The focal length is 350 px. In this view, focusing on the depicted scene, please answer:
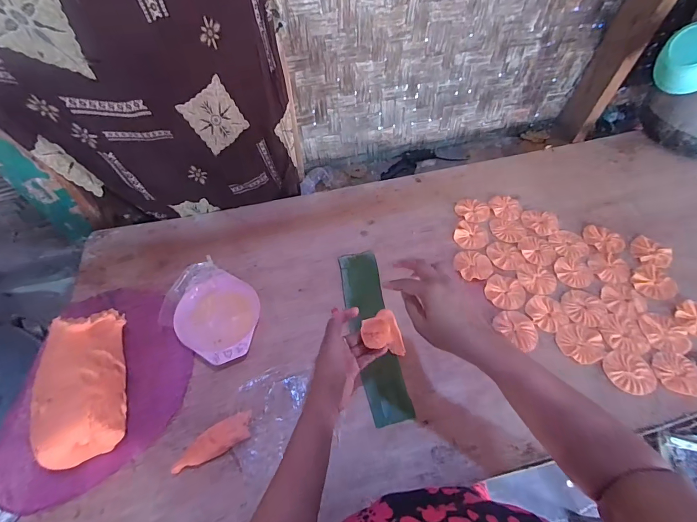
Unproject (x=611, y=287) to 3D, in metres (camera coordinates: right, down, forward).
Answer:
(0.519, 0.053, 0.696)

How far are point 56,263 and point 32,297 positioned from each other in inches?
7.35

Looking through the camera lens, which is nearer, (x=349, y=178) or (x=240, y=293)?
(x=240, y=293)

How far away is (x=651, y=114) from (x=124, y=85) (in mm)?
1211

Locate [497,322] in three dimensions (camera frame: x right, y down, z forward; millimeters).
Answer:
(273, 112, 647)

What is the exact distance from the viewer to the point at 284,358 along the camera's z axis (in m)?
0.627

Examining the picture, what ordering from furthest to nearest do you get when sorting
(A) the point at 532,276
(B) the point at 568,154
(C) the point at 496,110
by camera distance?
1. (C) the point at 496,110
2. (B) the point at 568,154
3. (A) the point at 532,276

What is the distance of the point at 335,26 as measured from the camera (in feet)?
2.444

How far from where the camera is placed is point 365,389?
0.590 meters

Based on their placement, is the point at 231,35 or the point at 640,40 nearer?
the point at 231,35

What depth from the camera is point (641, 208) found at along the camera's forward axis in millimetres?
810

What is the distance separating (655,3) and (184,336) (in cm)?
119.8

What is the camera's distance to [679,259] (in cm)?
77.1

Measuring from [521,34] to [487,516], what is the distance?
1.000m

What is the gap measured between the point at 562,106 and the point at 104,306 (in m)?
1.303

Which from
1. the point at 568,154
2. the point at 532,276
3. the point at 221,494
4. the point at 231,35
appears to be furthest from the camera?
the point at 568,154

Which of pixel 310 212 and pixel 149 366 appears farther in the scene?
pixel 310 212

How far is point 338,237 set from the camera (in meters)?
0.772

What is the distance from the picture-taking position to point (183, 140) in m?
0.701

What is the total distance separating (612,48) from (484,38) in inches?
13.46

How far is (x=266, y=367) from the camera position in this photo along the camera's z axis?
614 millimetres

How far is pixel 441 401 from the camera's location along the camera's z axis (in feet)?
1.892

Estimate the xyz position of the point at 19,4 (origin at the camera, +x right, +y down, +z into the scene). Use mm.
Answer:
(-451, -352, 487)
